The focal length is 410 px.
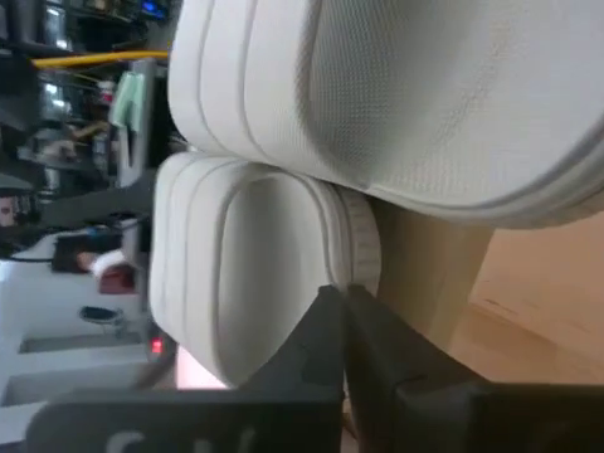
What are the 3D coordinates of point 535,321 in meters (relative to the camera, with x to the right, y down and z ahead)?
(0.142, 0.058, 0.243)

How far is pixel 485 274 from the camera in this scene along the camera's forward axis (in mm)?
276

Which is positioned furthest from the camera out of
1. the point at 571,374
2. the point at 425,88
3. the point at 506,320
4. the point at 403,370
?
the point at 506,320

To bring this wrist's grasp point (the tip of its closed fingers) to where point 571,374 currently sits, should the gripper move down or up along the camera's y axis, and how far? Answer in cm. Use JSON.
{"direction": "down", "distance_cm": 6.4}

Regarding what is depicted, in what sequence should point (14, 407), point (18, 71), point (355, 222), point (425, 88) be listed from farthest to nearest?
point (14, 407)
point (18, 71)
point (355, 222)
point (425, 88)

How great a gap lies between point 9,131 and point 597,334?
0.414m

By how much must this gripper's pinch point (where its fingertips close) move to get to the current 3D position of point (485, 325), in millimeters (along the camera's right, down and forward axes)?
(113, 48, 165)

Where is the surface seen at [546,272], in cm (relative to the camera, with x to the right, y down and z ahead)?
(14.5, 2.7, 23.8)

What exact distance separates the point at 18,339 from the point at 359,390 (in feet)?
17.738

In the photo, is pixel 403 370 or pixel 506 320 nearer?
pixel 403 370

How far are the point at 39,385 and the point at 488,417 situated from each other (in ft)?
17.018

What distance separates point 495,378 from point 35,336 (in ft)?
17.359

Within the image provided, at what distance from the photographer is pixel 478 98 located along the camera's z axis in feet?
0.279

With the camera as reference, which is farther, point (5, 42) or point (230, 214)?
point (5, 42)

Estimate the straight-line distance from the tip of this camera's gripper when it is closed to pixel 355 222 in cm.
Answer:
2.5

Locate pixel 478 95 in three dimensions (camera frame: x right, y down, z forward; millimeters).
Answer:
(37, -28, 85)

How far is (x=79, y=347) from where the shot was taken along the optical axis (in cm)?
459.1

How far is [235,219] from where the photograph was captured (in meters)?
0.150

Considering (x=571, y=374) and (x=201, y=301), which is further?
(x=571, y=374)

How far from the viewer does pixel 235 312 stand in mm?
155

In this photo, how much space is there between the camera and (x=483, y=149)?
0.277 feet

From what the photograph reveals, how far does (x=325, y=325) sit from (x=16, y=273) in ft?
16.959

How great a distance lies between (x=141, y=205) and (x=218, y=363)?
0.470m

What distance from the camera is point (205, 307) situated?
0.156 metres

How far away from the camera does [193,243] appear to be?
0.165 metres

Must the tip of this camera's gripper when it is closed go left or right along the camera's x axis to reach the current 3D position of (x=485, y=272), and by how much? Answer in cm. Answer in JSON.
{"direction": "right", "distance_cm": 11.4}

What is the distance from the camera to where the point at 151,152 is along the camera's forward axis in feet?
2.919
